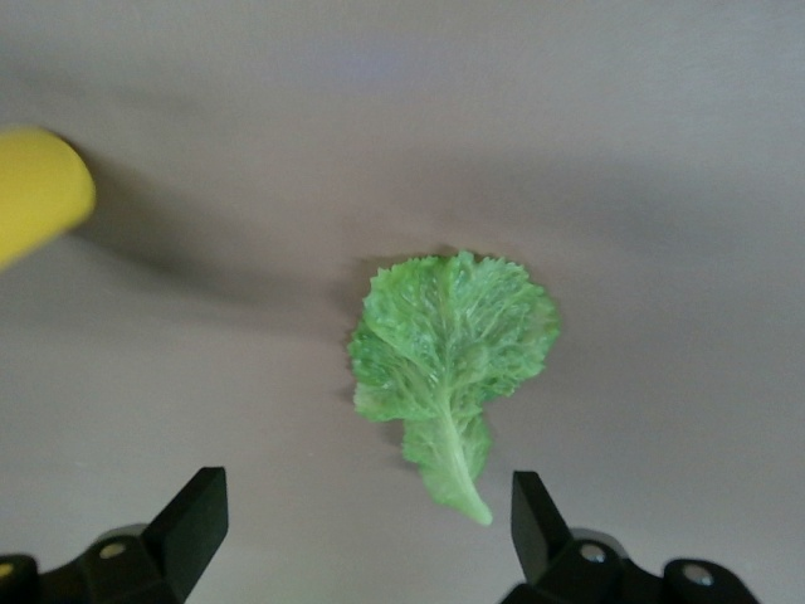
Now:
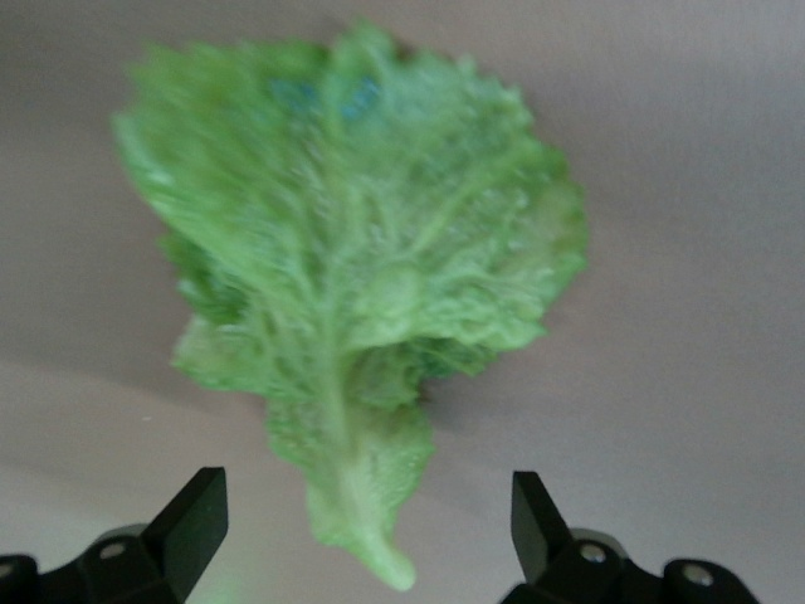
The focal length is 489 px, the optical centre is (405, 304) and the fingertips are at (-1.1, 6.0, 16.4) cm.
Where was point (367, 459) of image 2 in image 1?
[461, 449]
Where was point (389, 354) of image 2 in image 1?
[465, 389]
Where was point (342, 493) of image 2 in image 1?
[454, 468]
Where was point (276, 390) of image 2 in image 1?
[416, 415]
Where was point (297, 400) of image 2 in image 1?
[426, 419]
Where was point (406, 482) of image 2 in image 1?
[479, 463]
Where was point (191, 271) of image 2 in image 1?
[360, 360]
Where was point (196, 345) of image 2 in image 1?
[363, 399]
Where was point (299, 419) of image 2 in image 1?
[425, 431]
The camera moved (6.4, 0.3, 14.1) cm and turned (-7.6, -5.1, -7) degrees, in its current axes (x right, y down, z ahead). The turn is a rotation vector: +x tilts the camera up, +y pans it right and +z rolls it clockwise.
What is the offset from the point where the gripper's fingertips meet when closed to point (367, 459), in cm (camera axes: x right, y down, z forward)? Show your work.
In image 1: (461, 449)
Lens distortion: small
With the camera's turn undone = (461, 449) rotated by (7.6, 5.1, 7) degrees = (489, 390)
Disparity in x = 489 - 367 = 122 px
Pixels from centre = 489 - 405 = 84 px
Depth = (focal length * move right - pixels from centre * move ahead) / disparity = (489 * 6.4 - 84 * 14.1) / 122 = (3129.6 - 1184.4) / 122 = 1945.2 / 122 = 15.9 cm
Right of the camera = (x - centre x) * depth / focal length = (367 - 405) * 15.9 / 489 = -1.2 cm
Down from the camera = (y - centre y) * depth / focal length = (459 - 304) * 15.9 / 489 = 5.0 cm
Offset = (right, down, depth) - fingertips = (-1.2, 5.0, 15.9) - (-1.1, 6.0, 16.4) = (-0.1, -1.0, -0.5) cm
Is that point where the fingertips would close? yes
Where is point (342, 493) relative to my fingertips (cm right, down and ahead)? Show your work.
In image 1: (454, 468)
Lens distortion: small
With the camera's turn undone = (454, 468) rotated by (7.6, 5.1, 7) degrees = (480, 407)
Disparity in x = 480 - 342 = 138 px
Pixels from centre = 480 - 405 = 75 px
Depth = (focal length * move right - pixels from centre * move ahead) / disparity = (489 * 6.4 - 75 * 14.1) / 138 = (3129.6 - 1057.5) / 138 = 2072.1 / 138 = 15.0 cm
Right of the camera = (x - centre x) * depth / focal length = (342 - 405) * 15.0 / 489 = -1.9 cm
Down from the camera = (y - centre y) * depth / focal length = (493 - 304) * 15.0 / 489 = 5.8 cm
Offset = (right, down, depth) - fingertips = (-1.9, 5.8, 15.0) - (-1.1, 6.0, 16.4) = (-0.8, -0.2, -1.4) cm
Is that point where the fingertips would close? yes
